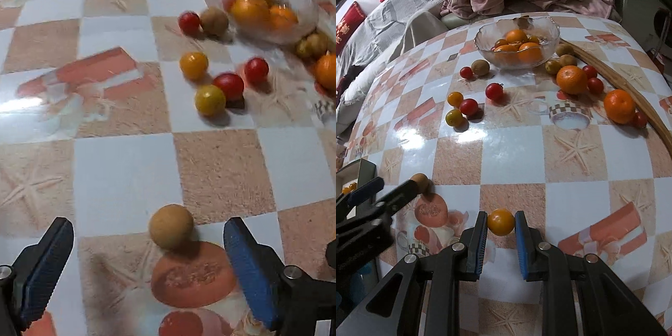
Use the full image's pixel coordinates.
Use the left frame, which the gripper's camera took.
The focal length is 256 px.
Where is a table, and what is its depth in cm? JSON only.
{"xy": [129, 160], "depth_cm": 16.1}
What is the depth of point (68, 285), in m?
0.128
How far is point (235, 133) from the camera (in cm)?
17.7
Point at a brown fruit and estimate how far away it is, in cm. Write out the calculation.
Pixel: (171, 227)
Opposite edges: (154, 241), (188, 211)
Size in the image = √((188 − 154)² + (241 − 211)²) = 45 px
True size ≈ 2.5 cm
Depth = focal length × true size / size in the image = 256 × 2.5 / 45 = 14.2 cm
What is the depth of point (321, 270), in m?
0.141
